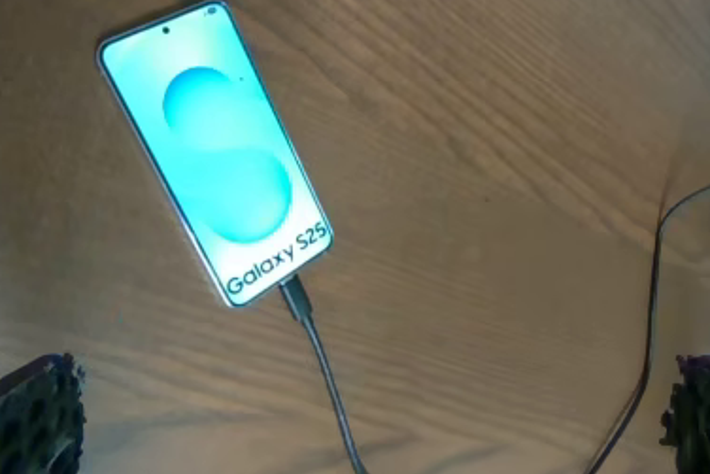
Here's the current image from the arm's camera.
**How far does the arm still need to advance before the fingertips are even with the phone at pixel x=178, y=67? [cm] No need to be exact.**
Around 22 centimeters forward.

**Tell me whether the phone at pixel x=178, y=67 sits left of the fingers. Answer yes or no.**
yes

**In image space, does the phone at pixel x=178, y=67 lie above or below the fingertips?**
The phone at pixel x=178, y=67 appears above the fingertips in the frame.

